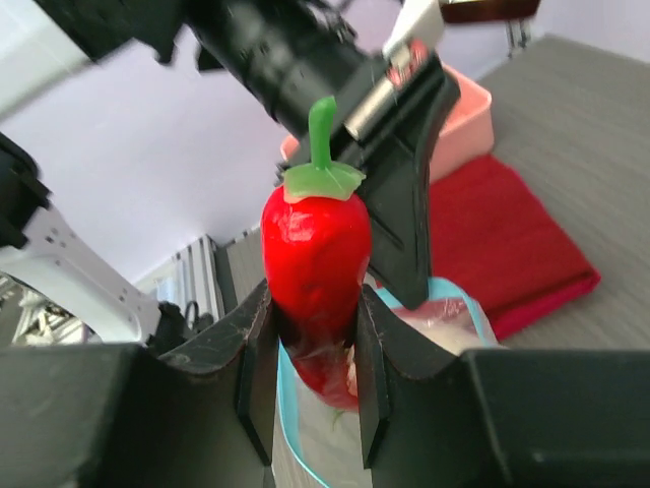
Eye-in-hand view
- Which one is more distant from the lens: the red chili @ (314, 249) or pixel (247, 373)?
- The red chili @ (314, 249).
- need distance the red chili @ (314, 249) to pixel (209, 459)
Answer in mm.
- 53mm.
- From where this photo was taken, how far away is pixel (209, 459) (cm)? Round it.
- 6cm.
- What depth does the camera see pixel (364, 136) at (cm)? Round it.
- 19cm.
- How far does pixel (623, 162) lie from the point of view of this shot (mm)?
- 479mm.
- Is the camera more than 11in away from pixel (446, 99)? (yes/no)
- No.
